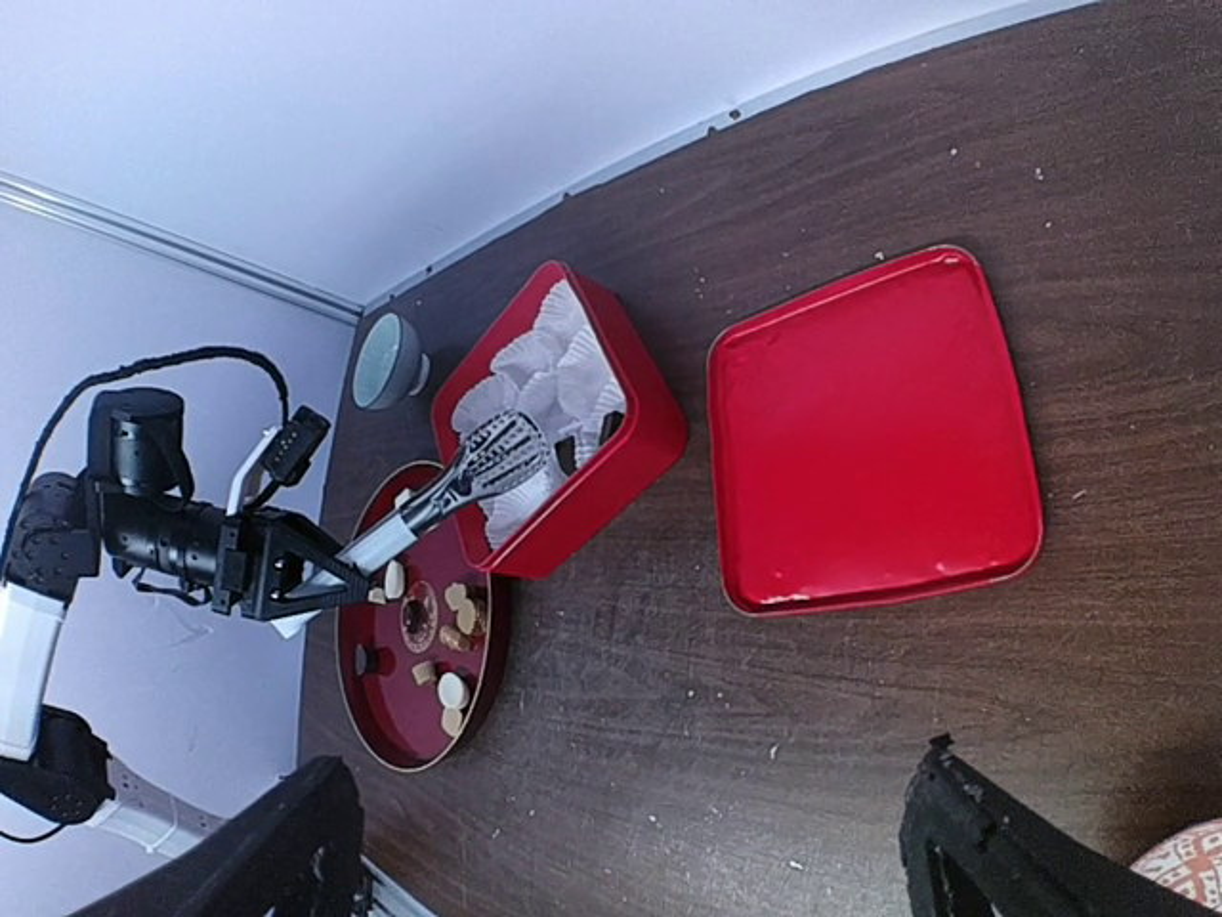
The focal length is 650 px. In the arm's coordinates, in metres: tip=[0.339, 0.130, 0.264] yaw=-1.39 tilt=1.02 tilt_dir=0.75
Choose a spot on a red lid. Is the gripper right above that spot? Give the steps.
Red lid: at (875, 482)
Spot straight below the gripper: (975, 707)
Error right in the picture ≈ -0.037 m
Error up in the picture ≈ 0.125 m
Picture right, in the arm's axes = (cos(yaw), sin(yaw)) = (cos(-1.39), sin(-1.39)) = (0.180, -0.984)
Picture up, in the arm's axes = (-sin(yaw), cos(yaw)) = (0.984, 0.180)
Move = error right * picture right + error up * picture up = -0.037 * (0.180, -0.984) + 0.125 * (0.984, 0.180) = (0.116, 0.059) m
New position = tip + move = (0.339, 0.130) + (0.116, 0.059) = (0.455, 0.189) m
Distance to move = sqrt(0.116^2 + 0.059^2) = 0.130 m
Lined up (within 0.02 m)? 0.130 >= 0.02, so no
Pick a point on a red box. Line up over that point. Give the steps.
Red box: at (652, 440)
Spot straight below the gripper: (975, 707)
Error right in the picture ≈ -0.166 m
Error up in the picture ≈ 0.178 m
Picture right, in the arm's axes = (cos(yaw), sin(yaw)) = (cos(-1.39), sin(-1.39)) = (0.180, -0.984)
Picture up, in the arm's axes = (-sin(yaw), cos(yaw)) = (0.984, 0.180)
Move = error right * picture right + error up * picture up = -0.166 * (0.180, -0.984) + 0.178 * (0.984, 0.180) = (0.145, 0.195) m
New position = tip + move = (0.339, 0.130) + (0.145, 0.195) = (0.484, 0.325) m
Distance to move = sqrt(0.145^2 + 0.195^2) = 0.243 m
Lined up to begin with (within 0.02 m)? 0.243 >= 0.02, so no
